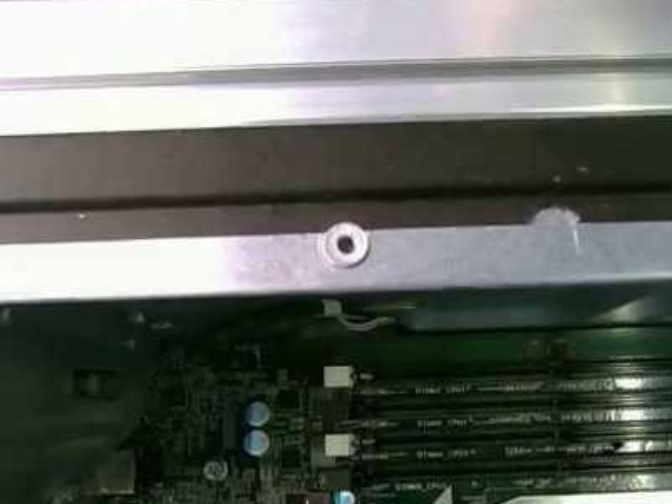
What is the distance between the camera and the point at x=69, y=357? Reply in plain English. Along the camera's viewing axis, the point at x=69, y=357 is 129mm out.
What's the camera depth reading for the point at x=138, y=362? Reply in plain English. The depth of the point at x=138, y=362 is 165mm.
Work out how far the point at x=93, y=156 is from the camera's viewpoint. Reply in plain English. The camera sees the point at x=93, y=156 at a depth of 76mm.
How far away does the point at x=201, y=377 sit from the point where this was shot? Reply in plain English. The distance from the camera to the point at x=201, y=377 comes out to 221mm.
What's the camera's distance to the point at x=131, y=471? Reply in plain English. Relative to the camera, the point at x=131, y=471 sits at a depth of 191mm.
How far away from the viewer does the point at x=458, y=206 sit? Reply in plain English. From where the picture was taken, the point at x=458, y=206 is about 73mm away.
